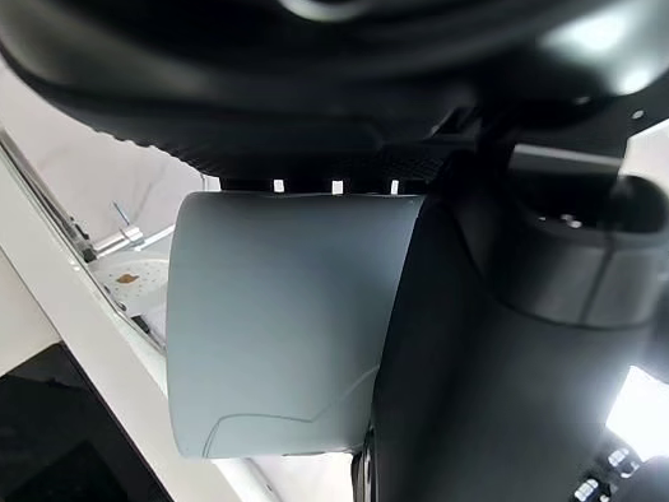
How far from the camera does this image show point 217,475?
319 mm

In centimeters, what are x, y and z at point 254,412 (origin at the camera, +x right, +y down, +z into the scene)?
(-1.6, 3.3, 7.9)

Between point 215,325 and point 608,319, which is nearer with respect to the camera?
point 608,319

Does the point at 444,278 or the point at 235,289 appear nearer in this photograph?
the point at 444,278

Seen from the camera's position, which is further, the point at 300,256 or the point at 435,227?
the point at 300,256

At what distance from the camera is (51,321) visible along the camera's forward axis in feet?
1.15

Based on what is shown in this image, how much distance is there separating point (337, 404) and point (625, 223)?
59 mm

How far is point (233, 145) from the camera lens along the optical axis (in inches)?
2.69

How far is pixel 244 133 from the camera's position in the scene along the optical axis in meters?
0.06

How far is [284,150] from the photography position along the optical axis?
71 millimetres

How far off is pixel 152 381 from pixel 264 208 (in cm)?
31.2

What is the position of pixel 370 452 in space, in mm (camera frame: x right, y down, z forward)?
(7, 41, 78)

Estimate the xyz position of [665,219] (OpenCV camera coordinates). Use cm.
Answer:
(4.0, -0.4, 4.6)

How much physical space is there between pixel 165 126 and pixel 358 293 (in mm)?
47

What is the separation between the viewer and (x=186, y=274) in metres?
0.08

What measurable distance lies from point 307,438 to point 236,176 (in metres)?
0.06

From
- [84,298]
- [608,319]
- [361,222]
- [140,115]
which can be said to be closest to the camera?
[608,319]

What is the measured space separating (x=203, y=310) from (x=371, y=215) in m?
0.04

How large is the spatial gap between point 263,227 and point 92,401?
36.0 centimetres

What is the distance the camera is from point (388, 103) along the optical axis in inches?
2.20

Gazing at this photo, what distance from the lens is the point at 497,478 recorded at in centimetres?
6.0

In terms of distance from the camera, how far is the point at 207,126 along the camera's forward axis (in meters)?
0.06

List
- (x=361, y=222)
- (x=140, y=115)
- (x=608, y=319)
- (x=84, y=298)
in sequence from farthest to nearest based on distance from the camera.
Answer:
1. (x=84, y=298)
2. (x=361, y=222)
3. (x=140, y=115)
4. (x=608, y=319)
